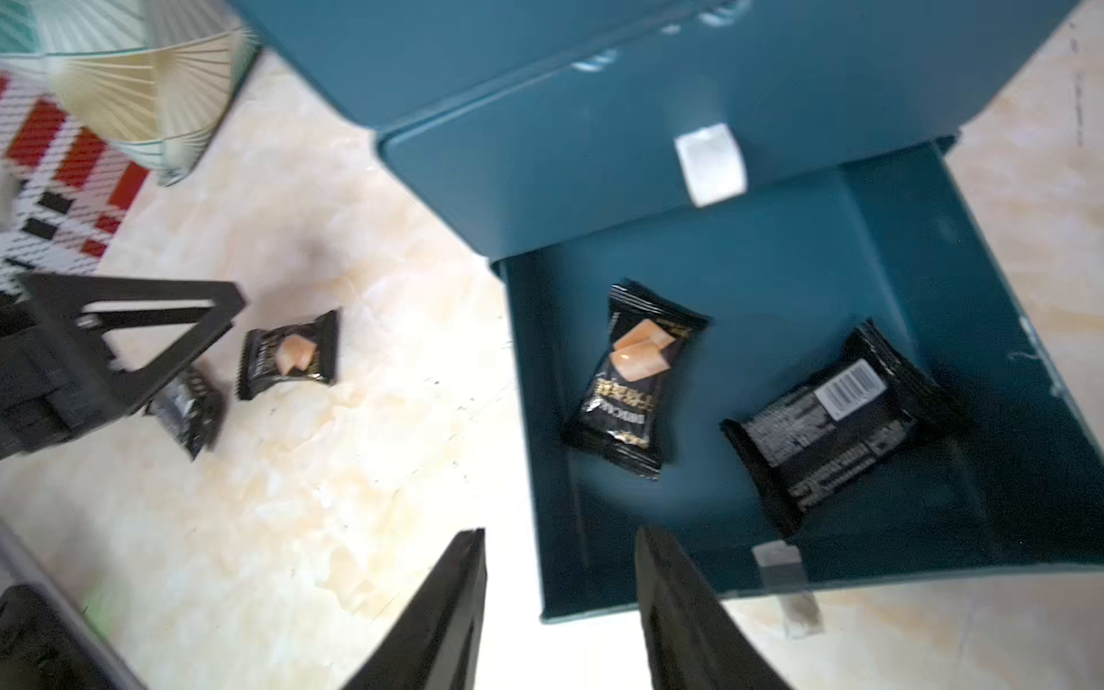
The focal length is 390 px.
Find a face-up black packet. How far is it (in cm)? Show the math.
Pixel: (611, 425)
Opposite edges: (607, 460), (662, 298)
Size in pixels = √((662 − 607)² + (460 − 298)²) = 171 px
True size ≈ 8.6 cm
Depth = focal length × true size / size in pixels = 390 × 8.6 / 171 = 19.6 cm
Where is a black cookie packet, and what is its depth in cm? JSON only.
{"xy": [270, 365], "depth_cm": 28.5}
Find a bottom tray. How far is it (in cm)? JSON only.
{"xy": [853, 242], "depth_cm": 20.1}
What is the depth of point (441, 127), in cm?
10.7
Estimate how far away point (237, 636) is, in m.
0.258
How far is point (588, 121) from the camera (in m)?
0.112
